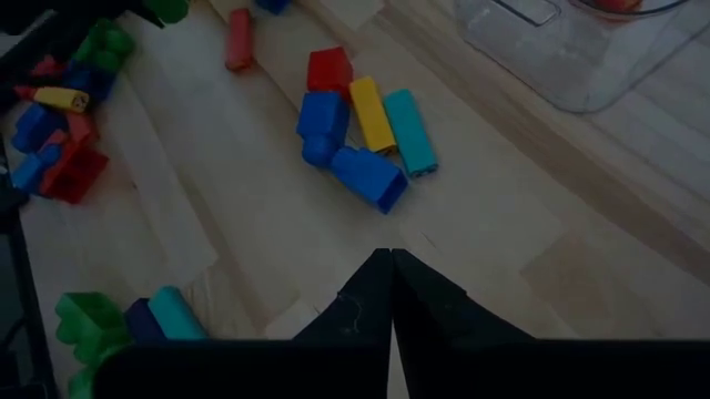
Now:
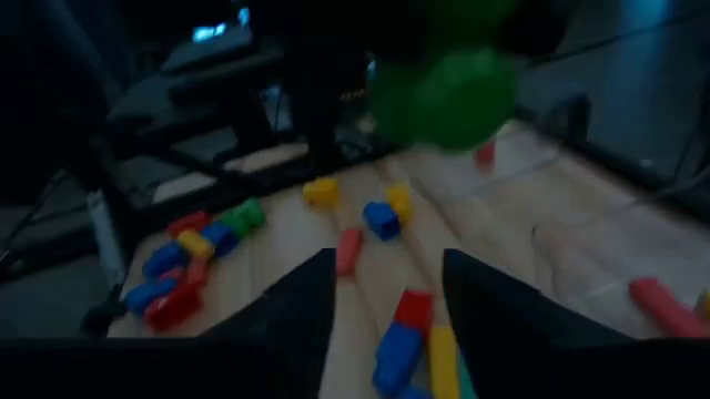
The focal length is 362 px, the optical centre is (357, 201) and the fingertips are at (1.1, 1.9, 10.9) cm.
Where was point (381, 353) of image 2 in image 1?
[301, 127]
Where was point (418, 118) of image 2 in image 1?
out of view
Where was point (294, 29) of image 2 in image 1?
out of view
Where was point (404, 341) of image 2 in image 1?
[323, 107]
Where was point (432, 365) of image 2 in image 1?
[360, 118]
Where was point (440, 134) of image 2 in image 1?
out of view
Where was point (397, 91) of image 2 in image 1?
out of view
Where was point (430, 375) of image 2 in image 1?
[361, 129]
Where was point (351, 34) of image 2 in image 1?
out of view
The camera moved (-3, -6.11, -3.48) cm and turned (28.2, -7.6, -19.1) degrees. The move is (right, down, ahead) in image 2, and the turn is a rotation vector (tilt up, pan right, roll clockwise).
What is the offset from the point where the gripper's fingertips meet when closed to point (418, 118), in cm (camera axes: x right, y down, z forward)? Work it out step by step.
Match in image 1: out of view, so can't triangulate
Estimated depth ≈ 9.0 cm
Right of the camera = (x - centre x) * depth / focal length = (418 - 357) * 9.0 / 362 = 1.5 cm
Down from the camera = (y - centre y) * depth / focal length = (118 - 201) * 9.0 / 362 = -2.1 cm
Offset = (right, down, depth) - fingertips = (1.5, -2.1, 9.0) - (1.1, 1.9, 10.9) = (0.4, -4.0, -1.9) cm
Between the fingers? no
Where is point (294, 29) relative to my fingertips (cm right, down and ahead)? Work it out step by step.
Match in image 1: out of view, so can't triangulate
Estimated depth ≈ 11.5 cm
Right of the camera = (x - centre x) * depth / focal length = (294 - 357) * 11.5 / 362 = -2.0 cm
Down from the camera = (y - centre y) * depth / focal length = (29 - 201) * 11.5 / 362 = -5.5 cm
Offset = (right, down, depth) - fingertips = (-2.0, -5.5, 11.5) - (1.1, 1.9, 10.9) = (-3.1, -7.4, 0.6) cm
Between the fingers? no
